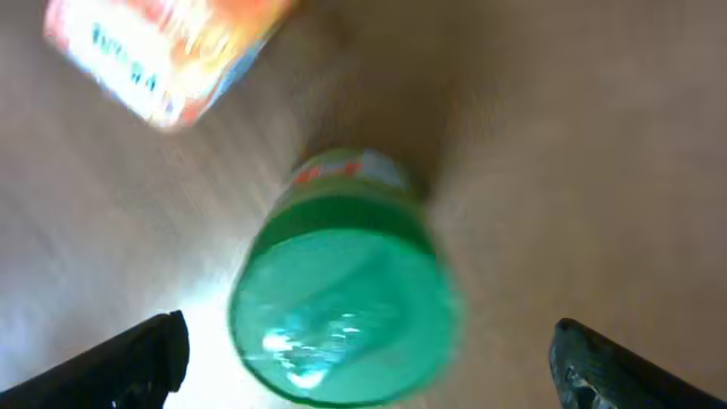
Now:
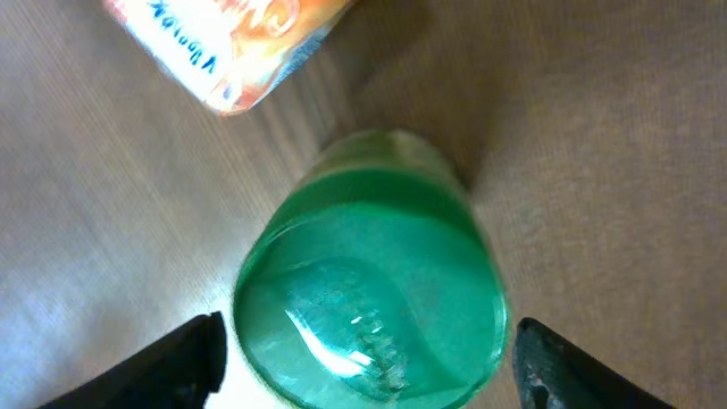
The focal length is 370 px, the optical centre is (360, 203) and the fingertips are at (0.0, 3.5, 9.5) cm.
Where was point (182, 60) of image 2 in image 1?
[124, 81]
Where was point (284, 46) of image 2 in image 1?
[222, 61]
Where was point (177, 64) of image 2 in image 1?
[120, 85]
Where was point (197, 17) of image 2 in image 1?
[135, 39]
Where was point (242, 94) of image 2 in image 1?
[185, 107]
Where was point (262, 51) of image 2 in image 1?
[201, 67]
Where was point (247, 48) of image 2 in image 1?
[185, 65]
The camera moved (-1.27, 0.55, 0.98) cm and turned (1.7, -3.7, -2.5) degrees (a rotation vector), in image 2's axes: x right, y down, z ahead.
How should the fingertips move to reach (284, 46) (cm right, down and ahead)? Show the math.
In image 1: (222, 61)
Lens distortion: small
Without the rotation = (222, 61) rotated by (-1.7, 3.7, 2.5) degrees = (256, 71)
Disparity in x = 256 - 284 = -28 px
Pixels from centre = 256 - 360 = -104 px
Depth = (focal length * move right - pixels from centre * move ahead) / disparity = (370 * (-1.27) - (-104) * 0.98) / (-28) = (-469.9 - (-101.92)) / (-28) = -367.98 / (-28) = 13.1 cm
Right of the camera = (x - centre x) * depth / focal length = (284 - 360) * 13.1 / 370 = -2.7 cm
Down from the camera = (y - centre y) * depth / focal length = (46 - 203) * 13.1 / 370 = -5.6 cm
From the fingertips = (right, down, depth) - fingertips = (-2.7, -5.6, 13.1) - (0.0, 3.5, 9.5) = (-2.7, -9.1, 3.6) cm
Between the fingers? no
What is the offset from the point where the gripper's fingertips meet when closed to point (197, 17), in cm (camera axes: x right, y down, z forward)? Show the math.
In image 1: (135, 39)
Lens distortion: small
Without the rotation = (135, 39) rotated by (-1.7, 3.7, 2.5) degrees = (176, 49)
Disparity in y = 49 - 17 = 32 px
Pixels from centre = 49 - 203 = -154 px
Depth = (focal length * move down - pixels from centre * move ahead) / disparity = (370 * 0.55 - (-154) * 0.98) / 32 = (203.5 - (-150.92)) / 32 = 354.42 / 32 = 11.1 cm
Right of the camera = (x - centre x) * depth / focal length = (197 - 360) * 11.1 / 370 = -4.9 cm
Down from the camera = (y - centre y) * depth / focal length = (17 - 203) * 11.1 / 370 = -5.6 cm
From the fingertips = (right, down, depth) - fingertips = (-4.9, -5.6, 11.1) - (0.0, 3.5, 9.5) = (-4.9, -9.1, 1.6) cm
Between the fingers? no
